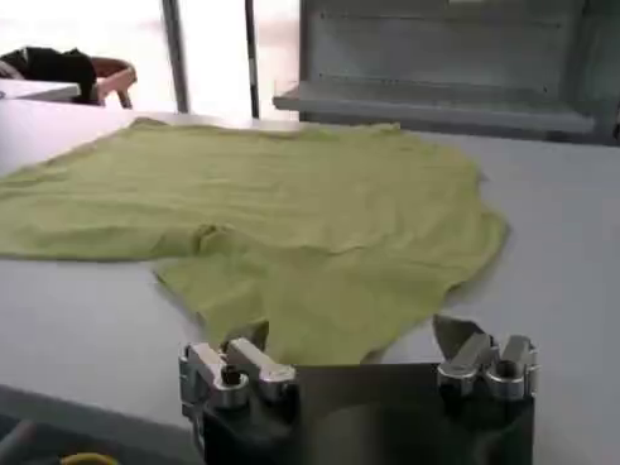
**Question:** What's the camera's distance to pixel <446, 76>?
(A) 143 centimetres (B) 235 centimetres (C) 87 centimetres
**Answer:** A

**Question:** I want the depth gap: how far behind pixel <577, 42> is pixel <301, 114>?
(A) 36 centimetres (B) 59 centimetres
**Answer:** A

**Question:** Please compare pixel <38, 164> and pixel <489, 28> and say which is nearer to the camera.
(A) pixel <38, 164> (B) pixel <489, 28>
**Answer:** A

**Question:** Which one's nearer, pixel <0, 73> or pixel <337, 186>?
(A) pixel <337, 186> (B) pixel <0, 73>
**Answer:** A

